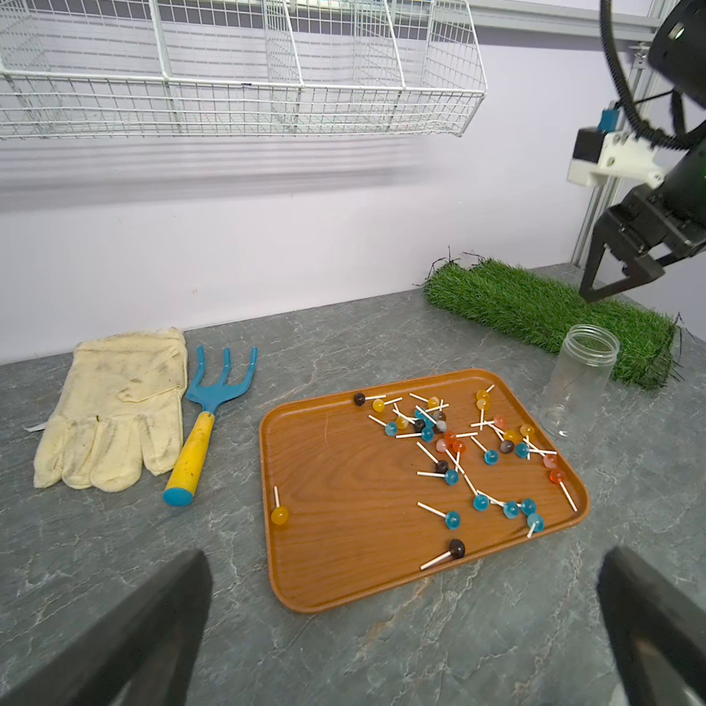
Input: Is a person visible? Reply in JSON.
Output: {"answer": "no"}
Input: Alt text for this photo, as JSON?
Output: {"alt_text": "A grey tabletop with a tray of colourful lollipops, work gloves, a small hand fork, a clear jar and a strip of artificial grass, with a robot arm at the right."}
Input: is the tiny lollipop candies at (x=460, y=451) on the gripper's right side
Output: yes
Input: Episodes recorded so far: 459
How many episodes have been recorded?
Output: 459 episodes
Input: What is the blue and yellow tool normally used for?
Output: It is a hand fork used for loosening soil and weeding in a garden.
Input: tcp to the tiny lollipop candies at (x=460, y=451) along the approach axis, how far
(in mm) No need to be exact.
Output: 273
